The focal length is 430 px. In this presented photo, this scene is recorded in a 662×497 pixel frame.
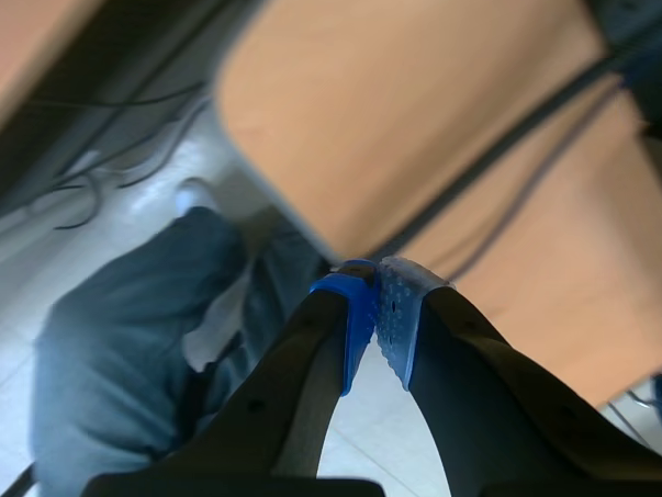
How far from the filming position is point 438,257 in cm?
35.1

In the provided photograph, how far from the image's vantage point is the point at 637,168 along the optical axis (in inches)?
12.62

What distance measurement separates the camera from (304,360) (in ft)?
0.256

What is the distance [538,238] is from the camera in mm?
345

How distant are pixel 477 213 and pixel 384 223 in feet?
0.237

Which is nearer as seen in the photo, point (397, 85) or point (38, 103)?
point (397, 85)

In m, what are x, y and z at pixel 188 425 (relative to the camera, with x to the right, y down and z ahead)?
(-0.236, 0.293, 0.707)

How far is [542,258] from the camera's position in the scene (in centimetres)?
35.2

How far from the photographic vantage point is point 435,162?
1.048ft

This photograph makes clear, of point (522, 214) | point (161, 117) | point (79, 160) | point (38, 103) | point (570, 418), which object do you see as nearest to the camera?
point (570, 418)

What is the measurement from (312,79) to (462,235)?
0.540 feet

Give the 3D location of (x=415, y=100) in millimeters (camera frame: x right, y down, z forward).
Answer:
(59, -103, 302)

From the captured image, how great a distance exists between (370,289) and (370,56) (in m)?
0.224

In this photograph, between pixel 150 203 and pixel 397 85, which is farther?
pixel 150 203

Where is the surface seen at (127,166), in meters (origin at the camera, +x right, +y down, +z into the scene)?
(-0.496, -0.201, 1.063)

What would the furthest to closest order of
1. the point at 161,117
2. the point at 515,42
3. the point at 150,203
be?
1. the point at 150,203
2. the point at 161,117
3. the point at 515,42

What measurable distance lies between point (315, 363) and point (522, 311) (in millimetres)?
340

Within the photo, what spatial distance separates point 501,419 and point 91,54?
508mm

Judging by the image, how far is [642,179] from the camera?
0.324 metres

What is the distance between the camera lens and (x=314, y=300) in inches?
3.94

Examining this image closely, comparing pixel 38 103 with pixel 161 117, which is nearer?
pixel 38 103

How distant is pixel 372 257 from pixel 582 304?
198 millimetres

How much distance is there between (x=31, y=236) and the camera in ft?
2.839
